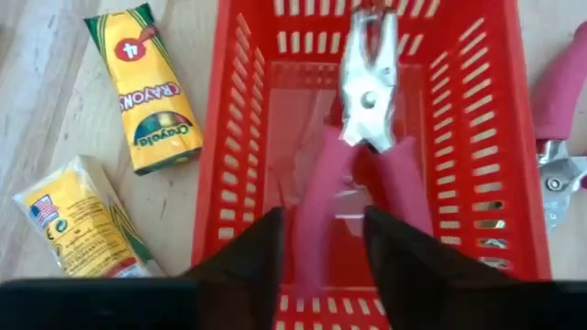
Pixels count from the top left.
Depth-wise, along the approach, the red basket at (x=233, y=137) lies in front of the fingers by 1.7 centimetres.
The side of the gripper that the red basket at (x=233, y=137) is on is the left.
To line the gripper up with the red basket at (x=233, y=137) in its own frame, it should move 3.4 centimetres left and 2.5 centimetres up.
